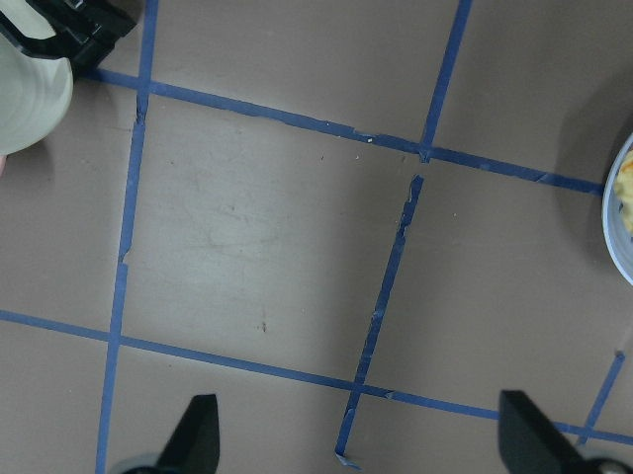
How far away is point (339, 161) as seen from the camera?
0.388 meters

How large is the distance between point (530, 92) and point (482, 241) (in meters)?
0.130

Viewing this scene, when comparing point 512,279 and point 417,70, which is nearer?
point 417,70

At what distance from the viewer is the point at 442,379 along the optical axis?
449 millimetres

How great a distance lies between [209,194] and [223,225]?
3.0cm

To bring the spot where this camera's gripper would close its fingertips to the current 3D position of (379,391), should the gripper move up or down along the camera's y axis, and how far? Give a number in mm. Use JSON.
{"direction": "down", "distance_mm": 96}

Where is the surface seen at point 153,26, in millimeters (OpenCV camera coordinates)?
(-132, -166, 359)

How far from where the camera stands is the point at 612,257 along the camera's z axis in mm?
382

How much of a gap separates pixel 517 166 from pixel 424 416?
26.0cm

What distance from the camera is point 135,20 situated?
1.176 ft

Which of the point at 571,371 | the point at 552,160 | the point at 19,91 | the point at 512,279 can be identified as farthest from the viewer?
the point at 571,371

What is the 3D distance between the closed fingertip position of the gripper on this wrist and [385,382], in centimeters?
30.7

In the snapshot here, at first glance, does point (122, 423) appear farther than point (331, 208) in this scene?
Yes

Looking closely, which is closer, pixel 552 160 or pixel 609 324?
pixel 552 160

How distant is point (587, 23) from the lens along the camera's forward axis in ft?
1.167

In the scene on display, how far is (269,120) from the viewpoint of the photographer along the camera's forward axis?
0.380m

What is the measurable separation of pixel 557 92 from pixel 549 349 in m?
0.237

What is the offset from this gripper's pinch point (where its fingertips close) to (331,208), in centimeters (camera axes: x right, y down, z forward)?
(-0.2, -8.2, 24.0)

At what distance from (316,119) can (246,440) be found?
1.083 ft

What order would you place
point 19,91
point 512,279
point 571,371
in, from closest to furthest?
point 19,91
point 512,279
point 571,371

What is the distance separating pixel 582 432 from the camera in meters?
0.466

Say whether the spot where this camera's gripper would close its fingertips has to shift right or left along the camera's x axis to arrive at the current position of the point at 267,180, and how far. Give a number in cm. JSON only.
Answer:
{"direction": "left", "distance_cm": 5.8}

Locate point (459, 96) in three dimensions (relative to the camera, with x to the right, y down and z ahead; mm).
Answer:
(113, -114, 372)

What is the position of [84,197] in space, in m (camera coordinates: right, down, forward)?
(-0.207, -0.033, 0.400)

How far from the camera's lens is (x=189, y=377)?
451mm

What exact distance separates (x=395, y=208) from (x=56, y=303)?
0.327 metres

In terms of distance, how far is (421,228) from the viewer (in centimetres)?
40.5
